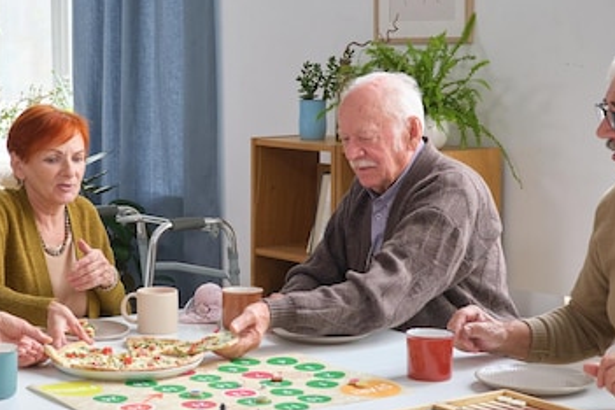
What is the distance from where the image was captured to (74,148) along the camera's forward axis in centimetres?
313

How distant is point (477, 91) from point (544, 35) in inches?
11.5

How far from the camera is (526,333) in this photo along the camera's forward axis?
2696 mm

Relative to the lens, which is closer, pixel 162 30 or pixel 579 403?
pixel 579 403

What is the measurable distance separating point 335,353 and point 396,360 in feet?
0.41

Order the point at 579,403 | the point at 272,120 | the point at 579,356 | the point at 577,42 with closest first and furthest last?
the point at 579,403, the point at 579,356, the point at 577,42, the point at 272,120

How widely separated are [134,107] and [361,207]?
2368mm

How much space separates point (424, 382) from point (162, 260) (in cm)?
311

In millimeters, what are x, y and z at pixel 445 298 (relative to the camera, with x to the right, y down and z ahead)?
(298, 202, 2995)

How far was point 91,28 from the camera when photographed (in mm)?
5563

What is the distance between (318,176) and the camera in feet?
15.3

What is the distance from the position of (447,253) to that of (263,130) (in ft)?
7.27

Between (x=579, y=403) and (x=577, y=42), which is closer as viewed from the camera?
(x=579, y=403)

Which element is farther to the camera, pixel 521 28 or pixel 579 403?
pixel 521 28

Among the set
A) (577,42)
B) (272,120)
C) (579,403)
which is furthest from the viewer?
(272,120)

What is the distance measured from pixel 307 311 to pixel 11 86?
445cm

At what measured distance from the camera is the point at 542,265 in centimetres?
411

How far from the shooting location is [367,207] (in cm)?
317

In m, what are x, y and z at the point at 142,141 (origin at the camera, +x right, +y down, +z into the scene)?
(-0.64, -0.25, 5.36)

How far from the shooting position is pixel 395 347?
2.73 metres

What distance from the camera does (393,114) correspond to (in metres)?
3.07

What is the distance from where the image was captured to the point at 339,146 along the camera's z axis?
13.9ft

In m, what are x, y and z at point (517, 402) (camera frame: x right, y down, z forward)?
(0.34, 0.32, 2.28)
